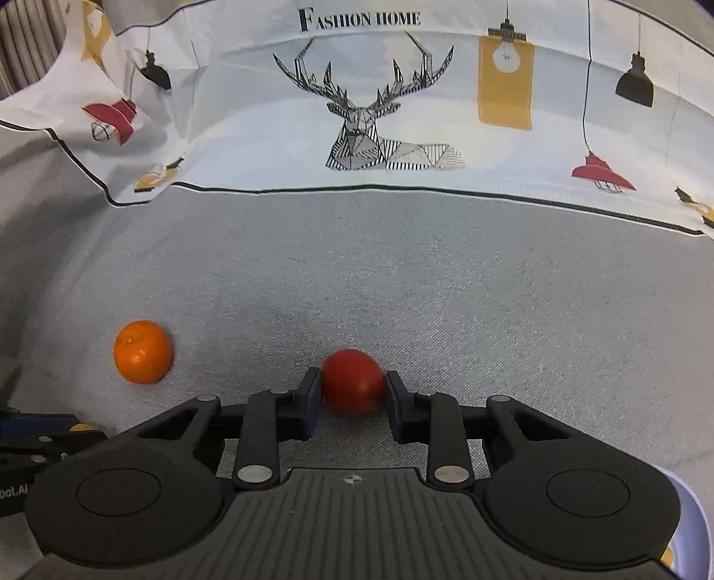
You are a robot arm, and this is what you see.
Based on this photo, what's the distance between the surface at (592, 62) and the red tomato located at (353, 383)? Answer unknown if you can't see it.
roughly 0.407m
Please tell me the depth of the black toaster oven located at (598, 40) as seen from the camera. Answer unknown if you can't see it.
unknown
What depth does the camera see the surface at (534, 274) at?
roughly 0.201m
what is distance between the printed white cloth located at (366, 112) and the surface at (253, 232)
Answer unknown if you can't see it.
roughly 0.194m
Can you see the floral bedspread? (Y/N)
N
